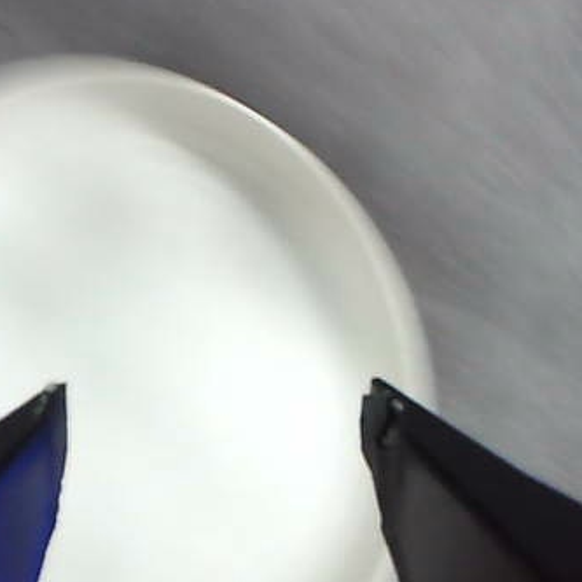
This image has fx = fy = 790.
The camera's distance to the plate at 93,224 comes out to 26.7 cm.
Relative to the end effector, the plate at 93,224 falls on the left.
